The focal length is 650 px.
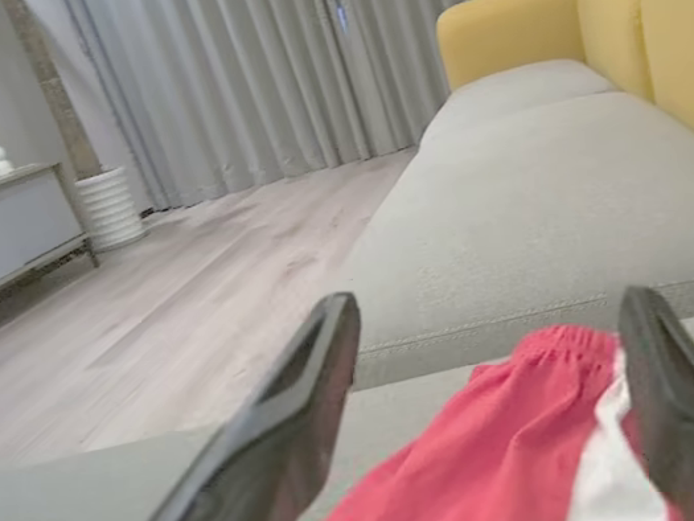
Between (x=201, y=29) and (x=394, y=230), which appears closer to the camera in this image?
(x=394, y=230)

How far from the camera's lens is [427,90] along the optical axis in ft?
11.743

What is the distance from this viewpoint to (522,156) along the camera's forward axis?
984mm

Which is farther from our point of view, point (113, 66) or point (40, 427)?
point (113, 66)

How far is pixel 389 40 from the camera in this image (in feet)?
11.645

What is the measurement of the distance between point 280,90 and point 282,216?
1124 mm

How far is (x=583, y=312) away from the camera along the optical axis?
1.809 feet

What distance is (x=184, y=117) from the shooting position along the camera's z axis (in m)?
3.964

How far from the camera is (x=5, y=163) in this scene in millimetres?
3073

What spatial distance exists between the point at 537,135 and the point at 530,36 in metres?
1.674

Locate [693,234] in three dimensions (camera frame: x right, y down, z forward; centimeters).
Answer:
(32.5, -2.4, 56.9)

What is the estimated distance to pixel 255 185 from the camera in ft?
13.143

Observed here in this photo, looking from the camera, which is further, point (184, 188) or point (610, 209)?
point (184, 188)

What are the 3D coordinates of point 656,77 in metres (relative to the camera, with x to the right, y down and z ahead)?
(0.664, -0.400, 1.316)

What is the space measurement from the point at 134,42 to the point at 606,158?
3547 mm

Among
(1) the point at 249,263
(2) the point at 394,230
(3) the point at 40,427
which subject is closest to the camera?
(2) the point at 394,230

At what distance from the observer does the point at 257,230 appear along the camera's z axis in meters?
2.846

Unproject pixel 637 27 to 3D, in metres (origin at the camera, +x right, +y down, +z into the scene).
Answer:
(0.670, -0.547, 1.419)

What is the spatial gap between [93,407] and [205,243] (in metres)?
1.345

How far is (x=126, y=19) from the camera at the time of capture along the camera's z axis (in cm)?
385.2

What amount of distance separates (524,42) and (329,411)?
2.738m

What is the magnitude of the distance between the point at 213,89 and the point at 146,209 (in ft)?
2.734

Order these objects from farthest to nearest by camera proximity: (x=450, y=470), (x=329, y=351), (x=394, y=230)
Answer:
(x=394, y=230) > (x=450, y=470) > (x=329, y=351)
